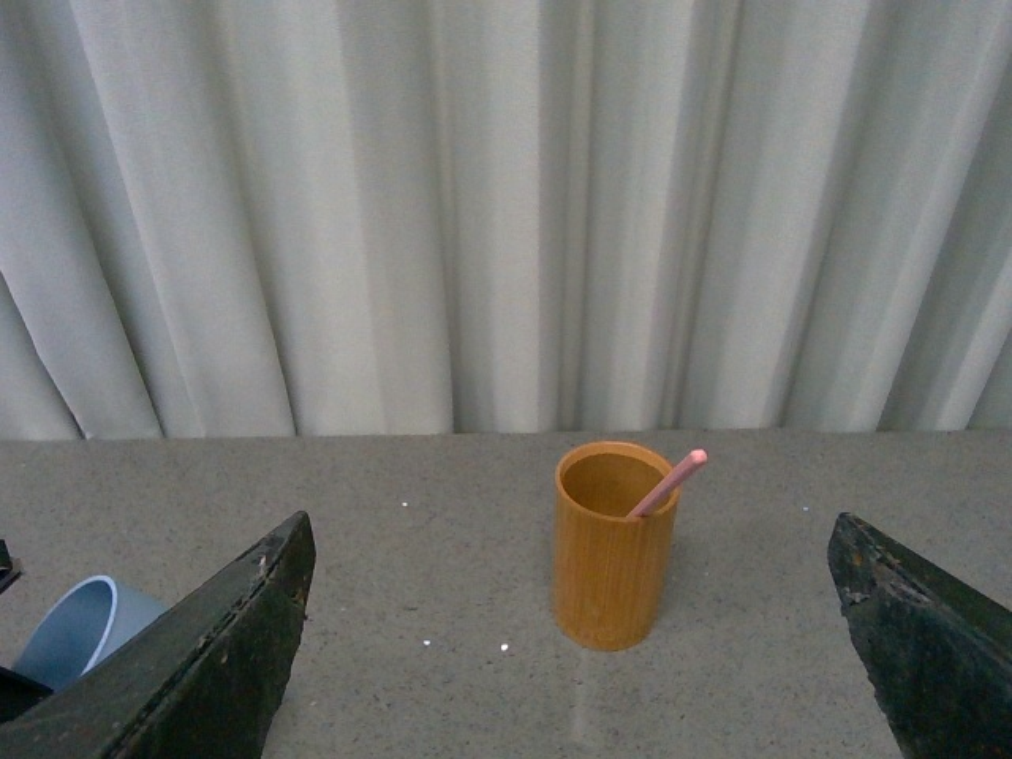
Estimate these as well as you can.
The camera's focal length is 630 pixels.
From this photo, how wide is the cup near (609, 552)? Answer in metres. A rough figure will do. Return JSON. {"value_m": 0.07}
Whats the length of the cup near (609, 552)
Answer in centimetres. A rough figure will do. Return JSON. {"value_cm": 15}
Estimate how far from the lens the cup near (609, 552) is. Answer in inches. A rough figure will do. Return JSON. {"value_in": 16}
